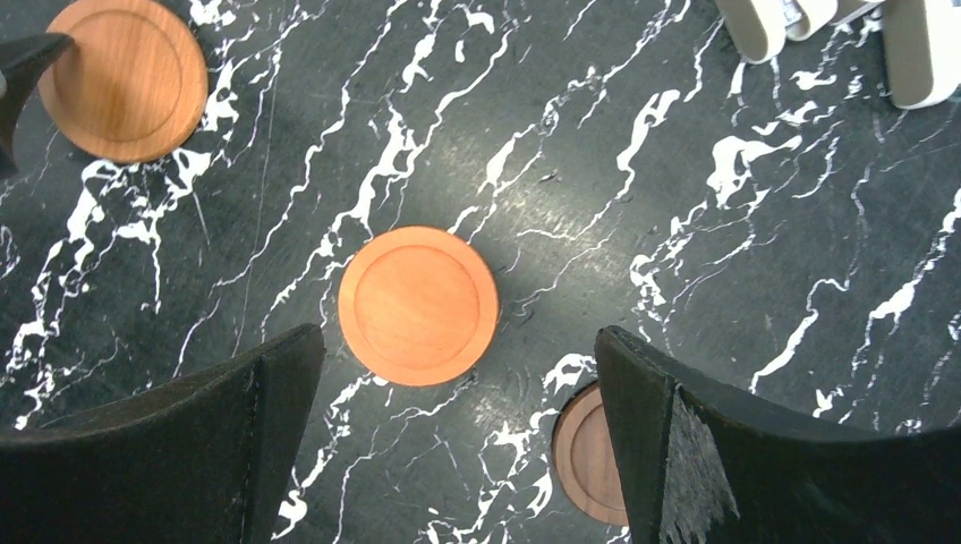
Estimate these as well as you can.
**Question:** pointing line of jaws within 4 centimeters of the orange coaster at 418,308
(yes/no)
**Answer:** no

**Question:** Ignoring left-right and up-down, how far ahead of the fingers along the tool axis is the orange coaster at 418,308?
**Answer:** approx. 82 millimeters

